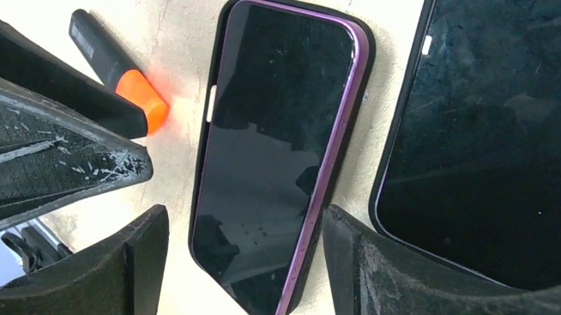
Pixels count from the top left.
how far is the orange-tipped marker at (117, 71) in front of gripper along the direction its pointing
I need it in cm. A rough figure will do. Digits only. 11
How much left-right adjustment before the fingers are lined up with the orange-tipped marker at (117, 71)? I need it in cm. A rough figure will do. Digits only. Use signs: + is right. -8
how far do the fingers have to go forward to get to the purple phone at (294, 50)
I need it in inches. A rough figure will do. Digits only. 2
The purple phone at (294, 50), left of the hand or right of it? right
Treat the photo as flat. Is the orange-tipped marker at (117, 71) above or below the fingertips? above
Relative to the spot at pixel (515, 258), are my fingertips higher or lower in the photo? higher
